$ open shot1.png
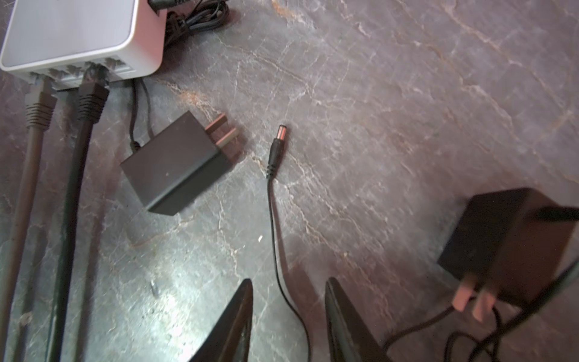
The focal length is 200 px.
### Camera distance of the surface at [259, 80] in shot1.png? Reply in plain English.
I'd estimate 6.0 inches.

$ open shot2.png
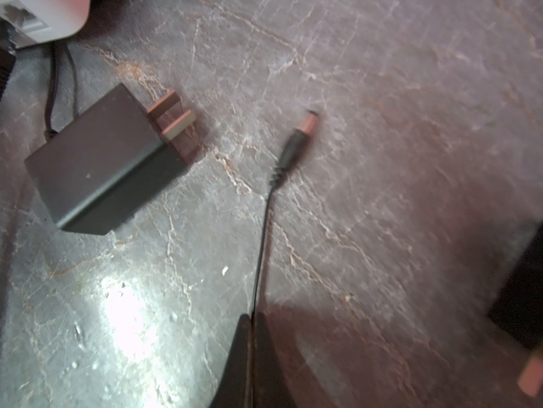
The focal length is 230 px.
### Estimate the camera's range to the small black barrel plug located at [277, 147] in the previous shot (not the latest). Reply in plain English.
Around 5.4 inches.

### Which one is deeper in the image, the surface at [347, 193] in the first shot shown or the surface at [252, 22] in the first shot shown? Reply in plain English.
That's the surface at [252, 22] in the first shot shown.

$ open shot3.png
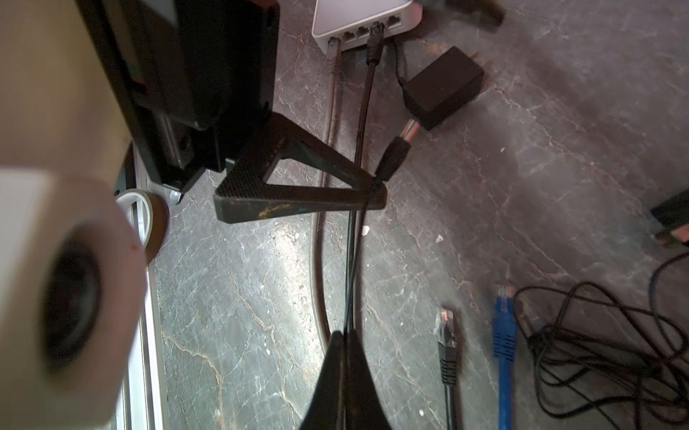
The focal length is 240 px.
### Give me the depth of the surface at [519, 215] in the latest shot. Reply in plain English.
Roughly 6.8 inches.

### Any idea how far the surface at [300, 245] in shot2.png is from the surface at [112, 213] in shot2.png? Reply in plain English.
Approximately 3.2 inches.

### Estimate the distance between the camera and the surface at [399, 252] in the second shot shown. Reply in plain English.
About 4.2 inches from the camera.

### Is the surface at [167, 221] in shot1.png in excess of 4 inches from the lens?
Yes

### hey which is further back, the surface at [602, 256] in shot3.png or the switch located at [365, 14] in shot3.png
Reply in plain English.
The switch located at [365, 14] in shot3.png sits farther back.

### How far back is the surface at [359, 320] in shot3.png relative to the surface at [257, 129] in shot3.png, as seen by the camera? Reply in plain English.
Roughly 2.4 inches farther from the camera.

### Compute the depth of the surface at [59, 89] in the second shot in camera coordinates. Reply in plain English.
Depth: 4.3 inches.

